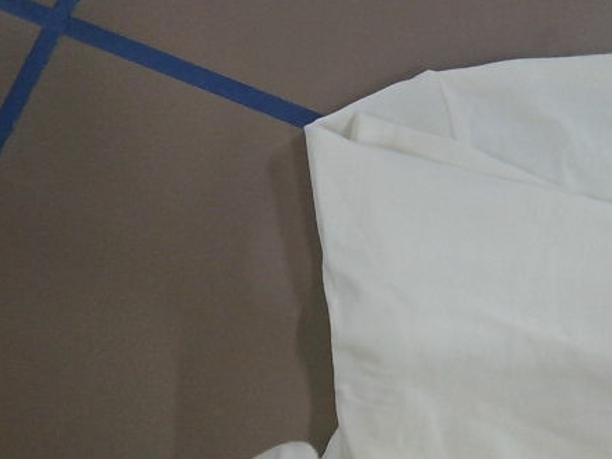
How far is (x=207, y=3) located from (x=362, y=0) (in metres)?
0.076

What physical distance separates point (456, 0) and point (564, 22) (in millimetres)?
55

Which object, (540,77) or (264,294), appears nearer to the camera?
(264,294)

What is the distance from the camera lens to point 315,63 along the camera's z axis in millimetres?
310

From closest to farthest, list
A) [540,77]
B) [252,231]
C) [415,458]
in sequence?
[415,458], [252,231], [540,77]

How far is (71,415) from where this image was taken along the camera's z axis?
26.5cm

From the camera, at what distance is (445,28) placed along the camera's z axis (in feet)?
1.052

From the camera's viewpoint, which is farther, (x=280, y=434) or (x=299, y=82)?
(x=299, y=82)

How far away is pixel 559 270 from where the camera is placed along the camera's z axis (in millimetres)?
287

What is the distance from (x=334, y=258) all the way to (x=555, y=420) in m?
0.115

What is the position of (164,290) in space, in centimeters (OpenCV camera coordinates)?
(-6.2, 2.6, 27.9)

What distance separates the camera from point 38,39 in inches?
11.73

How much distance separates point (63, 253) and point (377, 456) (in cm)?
15.9

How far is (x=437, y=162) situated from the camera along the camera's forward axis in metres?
0.296

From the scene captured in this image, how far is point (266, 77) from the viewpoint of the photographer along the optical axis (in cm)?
30.6

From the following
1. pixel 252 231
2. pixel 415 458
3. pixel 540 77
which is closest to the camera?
pixel 415 458

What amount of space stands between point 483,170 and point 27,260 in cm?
20.7

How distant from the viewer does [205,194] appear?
0.952 ft

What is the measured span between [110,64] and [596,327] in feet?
0.811

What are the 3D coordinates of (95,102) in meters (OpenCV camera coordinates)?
(-0.098, -0.059, 0.294)

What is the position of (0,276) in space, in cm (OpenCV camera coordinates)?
(-13.3, 2.0, 27.4)

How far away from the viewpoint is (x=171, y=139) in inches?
11.59

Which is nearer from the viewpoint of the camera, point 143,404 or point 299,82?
point 143,404
